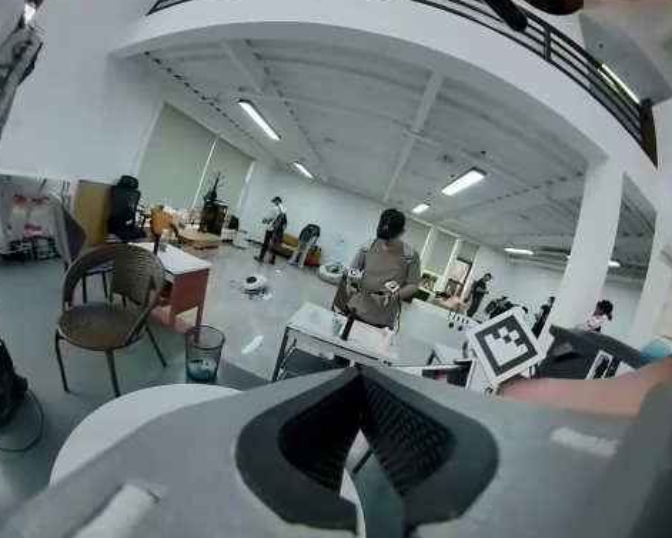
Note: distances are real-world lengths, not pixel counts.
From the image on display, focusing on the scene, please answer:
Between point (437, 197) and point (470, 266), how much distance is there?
1707 millimetres

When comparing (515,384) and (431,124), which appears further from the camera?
(431,124)

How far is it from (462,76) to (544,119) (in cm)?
66.8

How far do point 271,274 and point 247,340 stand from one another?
233.7cm

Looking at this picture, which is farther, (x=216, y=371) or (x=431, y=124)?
(x=431, y=124)

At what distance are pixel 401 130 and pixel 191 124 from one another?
3.801 m

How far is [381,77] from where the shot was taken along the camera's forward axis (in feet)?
5.139

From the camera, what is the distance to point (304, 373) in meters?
1.383

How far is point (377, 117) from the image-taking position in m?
2.243

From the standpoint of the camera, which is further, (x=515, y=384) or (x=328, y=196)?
(x=328, y=196)

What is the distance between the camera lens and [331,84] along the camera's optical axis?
6.313 feet

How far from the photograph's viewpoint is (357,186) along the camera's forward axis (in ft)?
15.384

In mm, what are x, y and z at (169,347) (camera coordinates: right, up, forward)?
(-1149, -537, 1265)

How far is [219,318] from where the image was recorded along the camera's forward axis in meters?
2.298

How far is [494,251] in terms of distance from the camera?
4.002m

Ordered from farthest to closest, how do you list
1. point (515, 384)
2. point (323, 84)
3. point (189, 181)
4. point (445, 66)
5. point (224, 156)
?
point (224, 156)
point (189, 181)
point (323, 84)
point (445, 66)
point (515, 384)

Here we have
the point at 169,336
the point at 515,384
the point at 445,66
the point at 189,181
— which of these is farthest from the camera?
the point at 189,181

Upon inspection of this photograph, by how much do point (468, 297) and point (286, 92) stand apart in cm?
509.1

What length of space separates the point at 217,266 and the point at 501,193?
16.424 ft

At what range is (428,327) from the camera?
3.593 metres

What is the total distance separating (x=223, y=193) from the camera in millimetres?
4794

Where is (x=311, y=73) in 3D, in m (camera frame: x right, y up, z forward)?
(-0.318, 2.075, 1.808)

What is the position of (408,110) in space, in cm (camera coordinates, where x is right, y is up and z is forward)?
(75.1, 172.8, 190.9)
